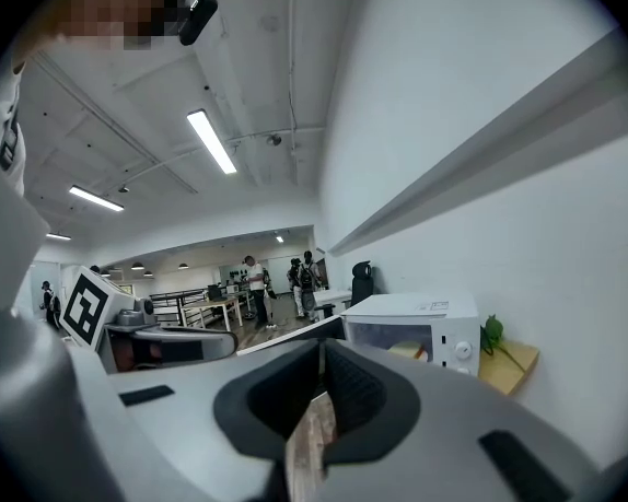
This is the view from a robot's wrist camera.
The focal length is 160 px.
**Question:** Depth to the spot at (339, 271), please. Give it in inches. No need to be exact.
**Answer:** The depth is 128 in.

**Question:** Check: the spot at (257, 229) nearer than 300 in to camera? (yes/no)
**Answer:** Yes

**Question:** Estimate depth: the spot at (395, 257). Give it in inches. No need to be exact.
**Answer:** The spot at (395, 257) sits about 49 in away.

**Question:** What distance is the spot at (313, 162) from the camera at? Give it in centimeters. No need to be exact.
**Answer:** Roughly 296 cm.

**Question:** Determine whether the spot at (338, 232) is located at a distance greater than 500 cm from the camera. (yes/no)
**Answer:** No

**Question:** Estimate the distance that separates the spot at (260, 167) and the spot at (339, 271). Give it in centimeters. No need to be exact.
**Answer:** 259 cm

